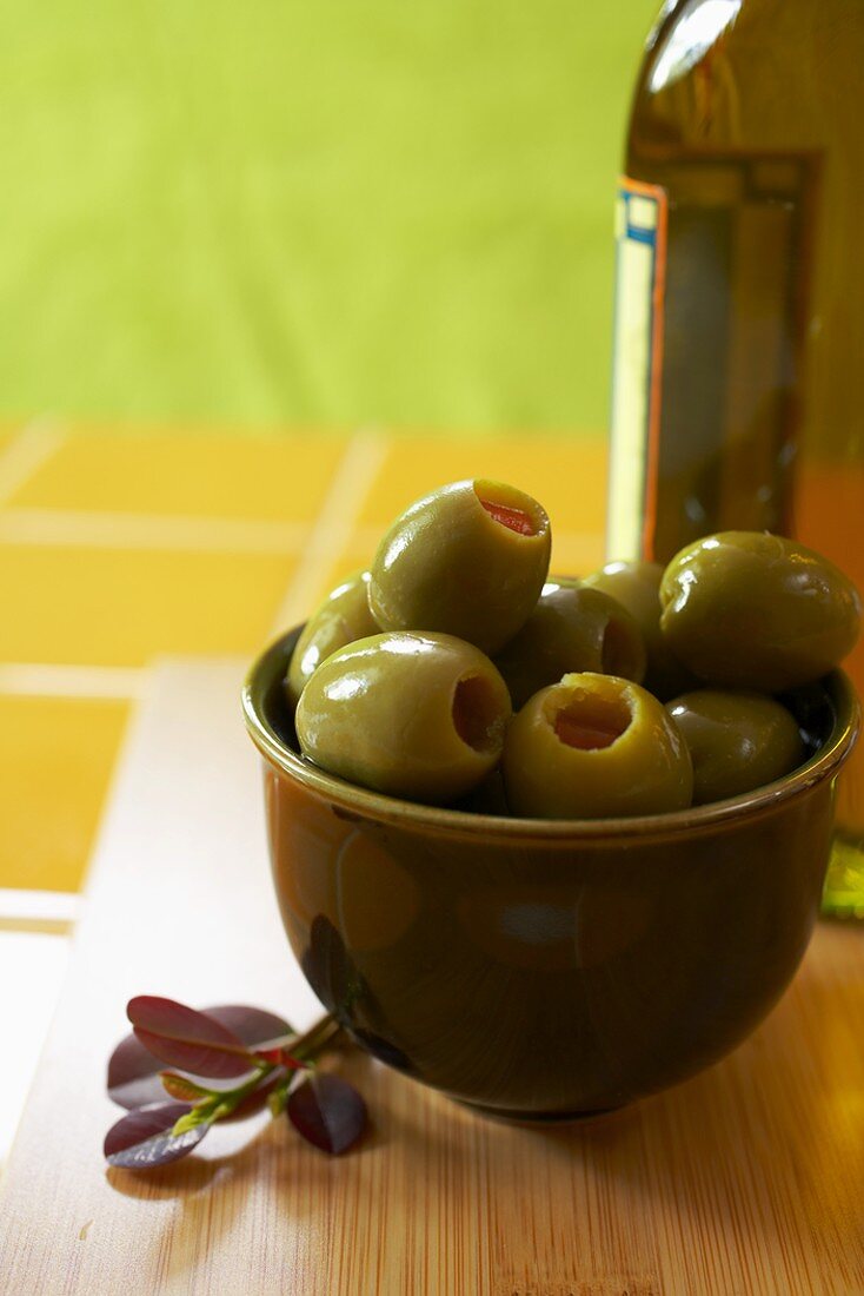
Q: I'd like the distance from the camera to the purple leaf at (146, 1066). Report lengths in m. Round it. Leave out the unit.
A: 0.36
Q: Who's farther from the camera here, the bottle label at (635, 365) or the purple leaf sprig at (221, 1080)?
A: bottle label
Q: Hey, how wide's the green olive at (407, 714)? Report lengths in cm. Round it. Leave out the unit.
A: 2
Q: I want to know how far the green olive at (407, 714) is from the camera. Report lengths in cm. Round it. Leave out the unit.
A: 31
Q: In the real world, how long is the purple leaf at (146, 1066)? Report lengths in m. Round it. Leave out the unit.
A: 0.03
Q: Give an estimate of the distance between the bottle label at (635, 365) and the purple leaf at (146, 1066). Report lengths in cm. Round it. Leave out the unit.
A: 16
